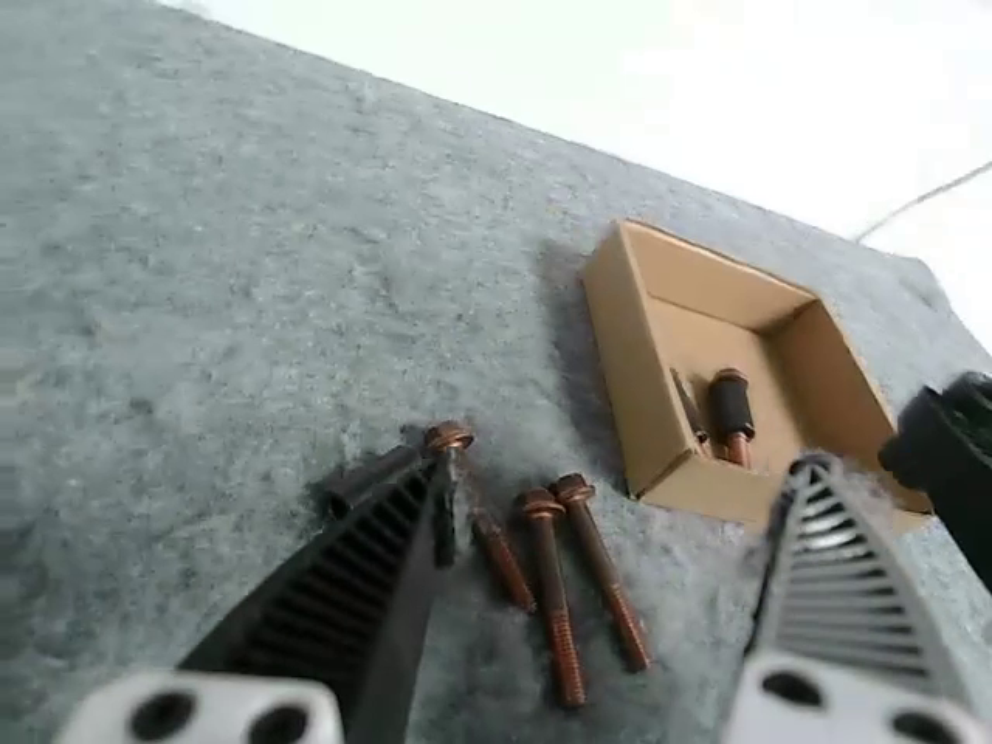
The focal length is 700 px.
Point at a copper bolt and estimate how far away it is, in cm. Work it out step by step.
Position in the image: (574, 492)
Edges: (566, 475), (649, 663)
Span in pixels = √((649 - 566)² + (663 - 475)²) = 206 px
Physical span ≈ 7.2 cm
Distance = focal length × physical span / span in pixels = 700 × 7.2 / 206 = 24.5 cm
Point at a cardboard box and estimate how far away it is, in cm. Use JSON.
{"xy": [673, 306], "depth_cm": 41.3}
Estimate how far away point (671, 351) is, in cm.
38.1
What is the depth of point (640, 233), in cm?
37.2
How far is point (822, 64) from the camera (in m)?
0.507
